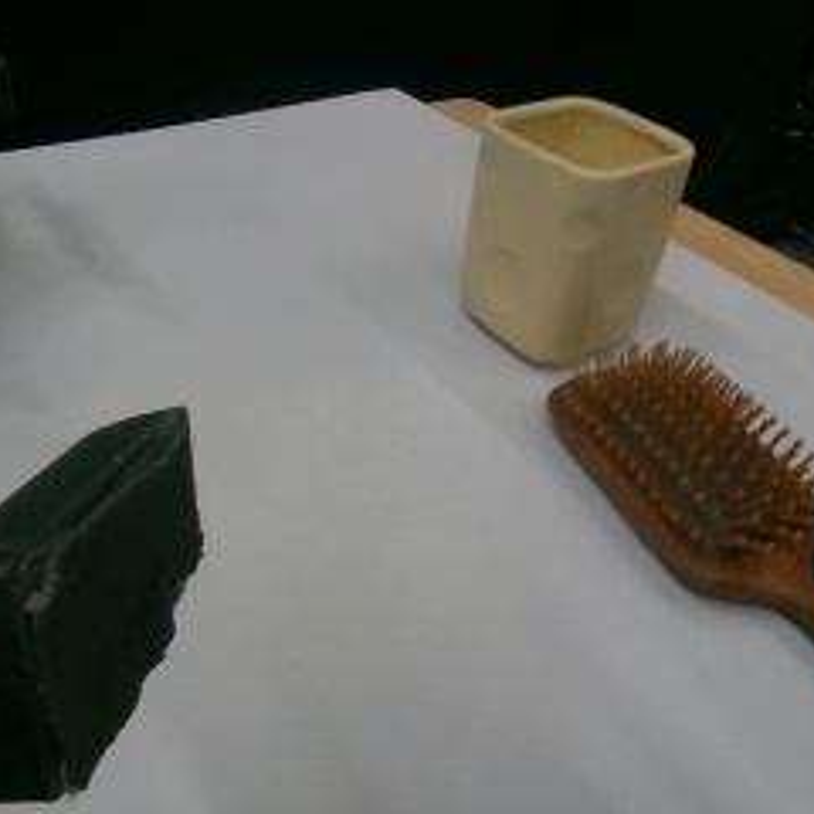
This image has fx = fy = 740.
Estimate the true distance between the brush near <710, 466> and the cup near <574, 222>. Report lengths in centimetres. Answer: About 11.9 centimetres
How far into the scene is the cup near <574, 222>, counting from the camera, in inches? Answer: About 12.7 inches
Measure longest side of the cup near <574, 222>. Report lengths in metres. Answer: About 0.136 metres
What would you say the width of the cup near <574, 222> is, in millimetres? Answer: About 96 millimetres
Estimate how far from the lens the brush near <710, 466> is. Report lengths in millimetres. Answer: About 295 millimetres
